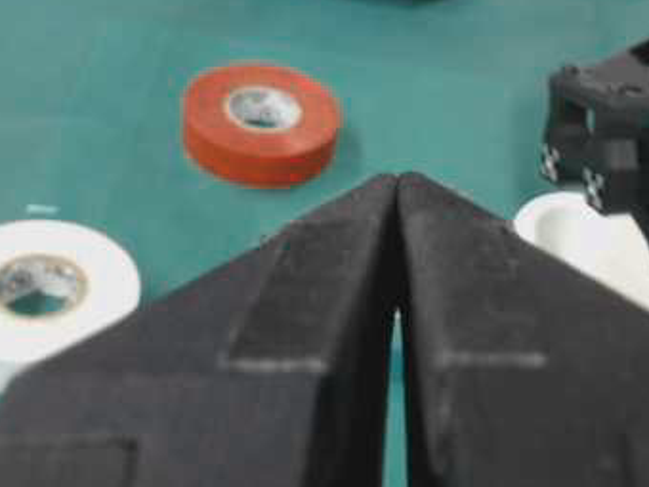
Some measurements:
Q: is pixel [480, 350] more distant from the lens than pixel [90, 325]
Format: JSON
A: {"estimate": false}
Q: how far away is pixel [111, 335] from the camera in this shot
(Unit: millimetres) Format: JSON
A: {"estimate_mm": 105}
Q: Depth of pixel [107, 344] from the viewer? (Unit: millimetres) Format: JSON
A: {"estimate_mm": 103}
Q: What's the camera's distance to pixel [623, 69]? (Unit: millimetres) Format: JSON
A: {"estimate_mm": 400}
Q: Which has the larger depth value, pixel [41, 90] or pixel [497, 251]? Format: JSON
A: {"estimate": "pixel [41, 90]"}
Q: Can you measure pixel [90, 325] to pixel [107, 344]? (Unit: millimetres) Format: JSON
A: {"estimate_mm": 361}
